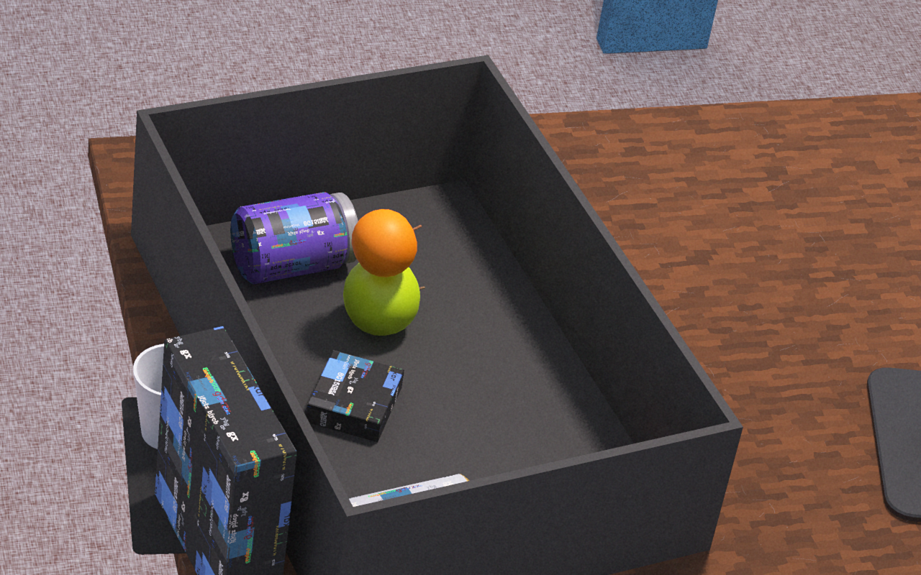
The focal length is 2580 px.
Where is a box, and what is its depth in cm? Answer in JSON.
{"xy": [221, 459], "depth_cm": 228.0}
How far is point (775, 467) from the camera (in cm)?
262.6
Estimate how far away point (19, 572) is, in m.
3.613
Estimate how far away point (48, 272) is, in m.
4.088
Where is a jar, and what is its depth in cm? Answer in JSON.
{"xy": [293, 236], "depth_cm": 269.4}
